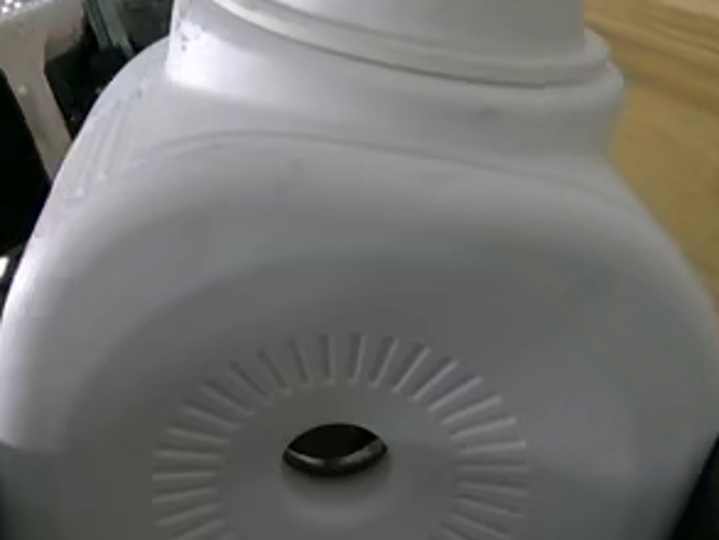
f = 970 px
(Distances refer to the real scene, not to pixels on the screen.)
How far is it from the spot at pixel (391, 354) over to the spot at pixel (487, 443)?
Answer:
11 millimetres
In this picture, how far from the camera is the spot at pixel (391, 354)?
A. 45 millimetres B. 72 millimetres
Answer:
B. 72 millimetres
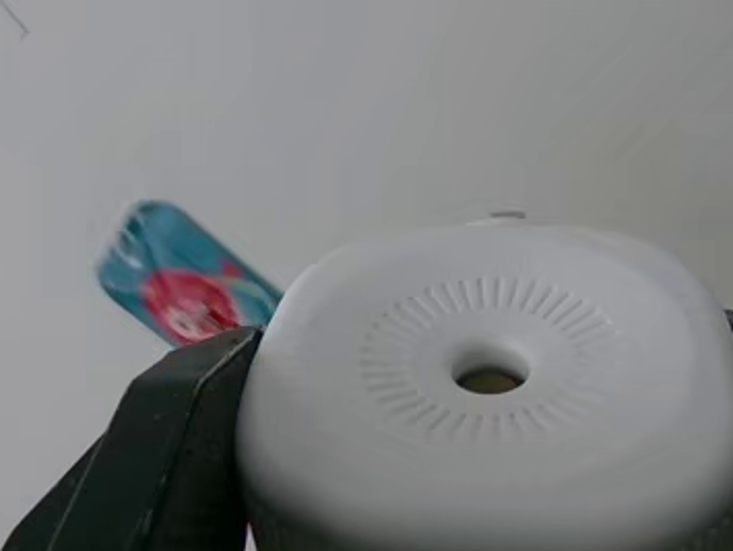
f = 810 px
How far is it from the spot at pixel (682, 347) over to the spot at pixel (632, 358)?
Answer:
5 millimetres
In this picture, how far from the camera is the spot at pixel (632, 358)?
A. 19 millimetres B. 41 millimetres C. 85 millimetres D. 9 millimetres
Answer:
C. 85 millimetres
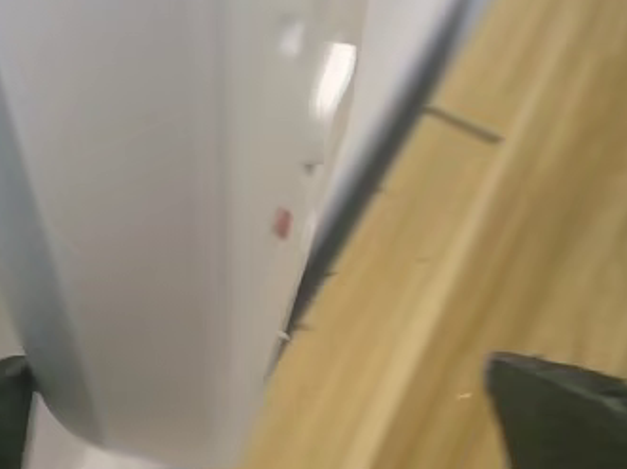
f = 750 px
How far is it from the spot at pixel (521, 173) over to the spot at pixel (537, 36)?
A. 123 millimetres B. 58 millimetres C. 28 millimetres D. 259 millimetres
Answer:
A. 123 millimetres
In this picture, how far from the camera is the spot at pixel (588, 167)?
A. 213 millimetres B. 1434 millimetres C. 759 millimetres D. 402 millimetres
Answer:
D. 402 millimetres
